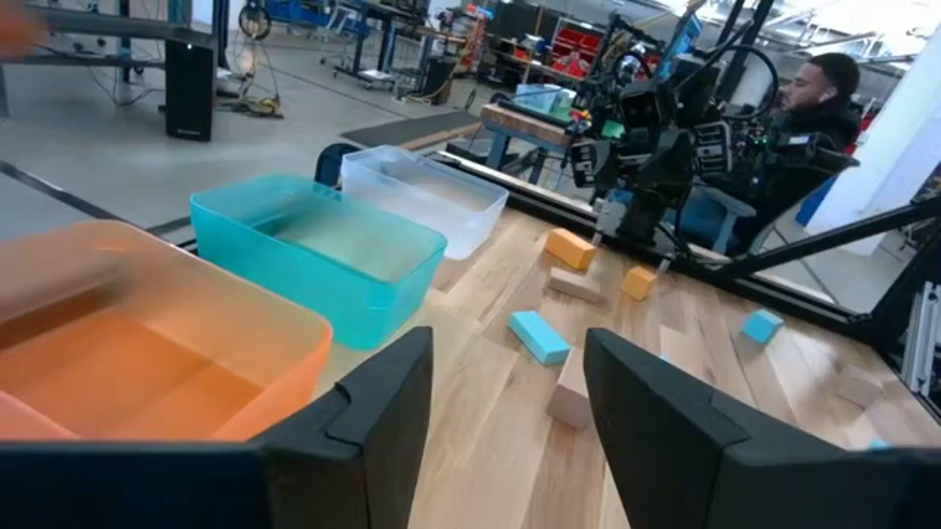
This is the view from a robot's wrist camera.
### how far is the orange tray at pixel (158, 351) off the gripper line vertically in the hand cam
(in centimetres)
Down 10.1cm

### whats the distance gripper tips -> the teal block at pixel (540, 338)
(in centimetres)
32.5cm

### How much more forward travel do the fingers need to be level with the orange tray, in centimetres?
17.4cm

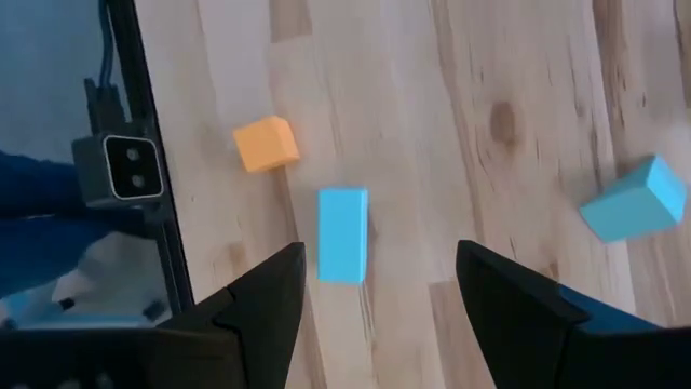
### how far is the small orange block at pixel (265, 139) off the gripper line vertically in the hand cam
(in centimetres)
Up 0.9cm

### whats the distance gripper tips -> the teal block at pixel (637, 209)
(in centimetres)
19.0cm

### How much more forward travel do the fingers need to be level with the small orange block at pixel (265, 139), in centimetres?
13.1cm

